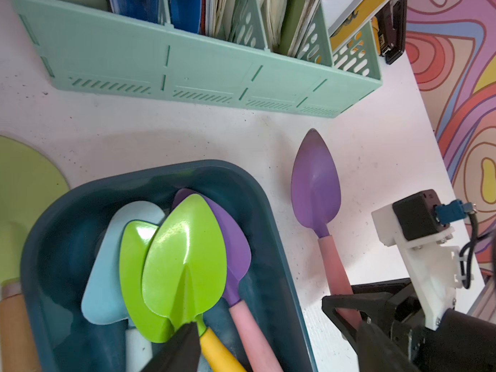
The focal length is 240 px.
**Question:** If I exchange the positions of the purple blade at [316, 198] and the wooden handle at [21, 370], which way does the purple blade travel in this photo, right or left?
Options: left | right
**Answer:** left

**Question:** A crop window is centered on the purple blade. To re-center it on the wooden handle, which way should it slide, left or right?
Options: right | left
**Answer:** left

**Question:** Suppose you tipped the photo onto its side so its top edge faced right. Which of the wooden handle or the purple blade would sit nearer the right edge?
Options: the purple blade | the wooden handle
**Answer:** the purple blade

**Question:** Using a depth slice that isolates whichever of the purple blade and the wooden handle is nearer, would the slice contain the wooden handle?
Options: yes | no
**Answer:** yes

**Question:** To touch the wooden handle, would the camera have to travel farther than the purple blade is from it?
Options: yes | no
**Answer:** no

